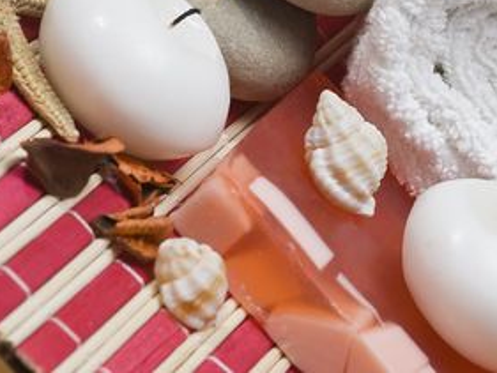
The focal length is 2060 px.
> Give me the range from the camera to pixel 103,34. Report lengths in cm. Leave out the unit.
48
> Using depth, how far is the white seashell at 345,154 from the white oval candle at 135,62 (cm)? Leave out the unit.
6
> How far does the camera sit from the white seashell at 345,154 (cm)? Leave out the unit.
52
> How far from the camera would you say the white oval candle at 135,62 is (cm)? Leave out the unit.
48
